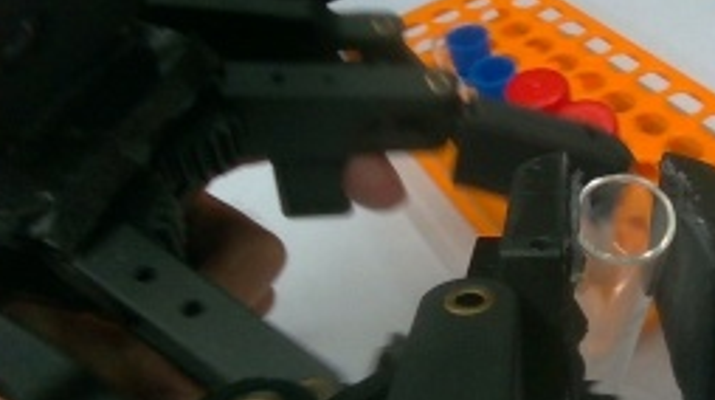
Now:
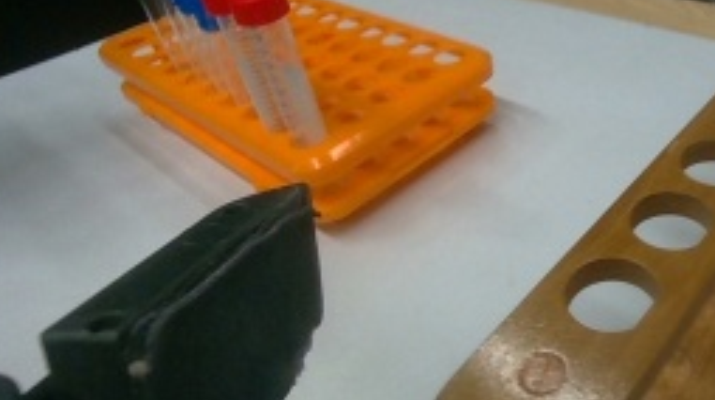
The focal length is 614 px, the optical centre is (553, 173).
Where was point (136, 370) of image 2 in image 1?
on the gripper
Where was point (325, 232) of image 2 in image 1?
[583, 351]
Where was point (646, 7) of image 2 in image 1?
out of view
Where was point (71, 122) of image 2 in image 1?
hidden
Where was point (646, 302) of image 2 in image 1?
out of view
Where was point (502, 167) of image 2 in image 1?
out of view
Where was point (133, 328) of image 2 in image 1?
on the gripper
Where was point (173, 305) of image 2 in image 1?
on the gripper
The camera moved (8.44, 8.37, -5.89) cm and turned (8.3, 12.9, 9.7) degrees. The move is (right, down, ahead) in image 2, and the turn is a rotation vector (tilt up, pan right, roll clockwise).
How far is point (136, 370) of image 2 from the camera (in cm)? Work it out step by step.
In image 1: it moves with the camera, so can't triangulate
Estimated depth ≈ 5.4 cm
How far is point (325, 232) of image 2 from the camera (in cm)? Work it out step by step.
In image 1: (583, 351)
Lens distortion: small
With the camera's turn undone = (583, 351) rotated by (-8.3, -12.9, -9.7) degrees = (482, 458)
Parallax in y = 458 - 232 = 226 px
Pixels from centre = 458 - 173 = 285 px
Depth = (focal length × move down - pixels from centre × move ahead) / parallax = (614 × 8.37 - 285 × (-5.89)) / 226 = (5139.18 - (-1678.65)) / 226 = 6817.83 / 226 = 30.2 cm
